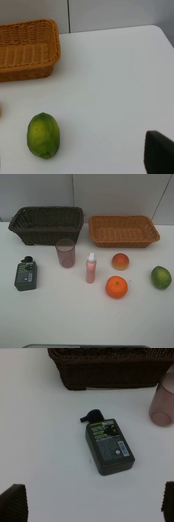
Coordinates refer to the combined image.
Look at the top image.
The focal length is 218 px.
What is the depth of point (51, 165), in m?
0.391
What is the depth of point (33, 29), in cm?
62.4
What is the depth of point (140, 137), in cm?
41.4
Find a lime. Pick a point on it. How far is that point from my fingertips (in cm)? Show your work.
Where the fingertips would meet: at (72, 144), depth ≈ 12.0 cm
Lime: at (44, 134), depth ≈ 36.9 cm
Ahead = object depth - fingertip depth = 36.9 - 12.0 = 24.9 cm
Right of the fingertips ≈ -3.8 cm
Down from the fingertips ≈ 4.7 cm
Distance = √(ahead² + right² + down²) = √(24.9² + (-3.8)² + 4.7²) = 25.6 cm
